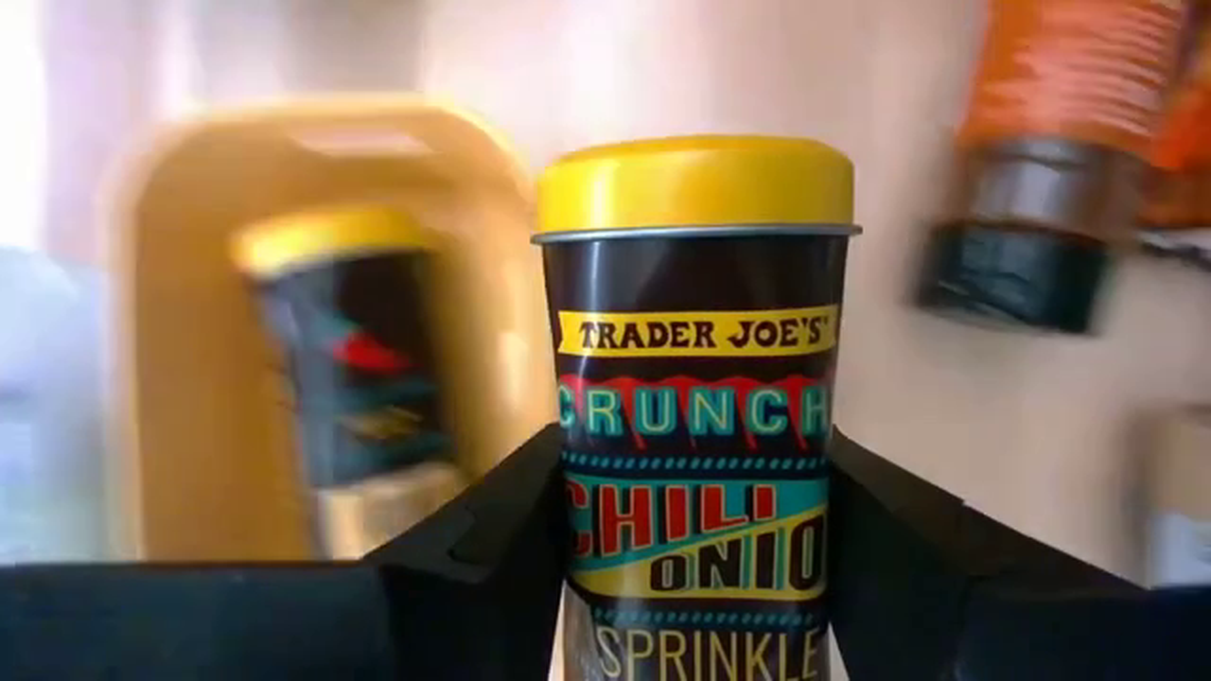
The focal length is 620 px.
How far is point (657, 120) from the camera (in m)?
0.190
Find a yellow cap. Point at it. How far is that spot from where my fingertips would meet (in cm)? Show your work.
Where the fingertips would meet: pixel (668, 454), depth ~ 11.0 cm
Yellow cap: pixel (708, 180), depth ~ 7.4 cm
Forward = object depth - fingertip depth = 7.4 - 11.0 = -3.6 cm
Right of the fingertips ~ 0.2 cm
Down from the fingertips ~ -3.9 cm
Straight-line distance = sqrt(forward**2 + right**2 + down**2) = sqrt((-3.6)**2 + 0.2**2 + (-3.9)**2) = 5.3 cm
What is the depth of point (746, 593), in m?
0.078
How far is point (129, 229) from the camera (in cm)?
15.8
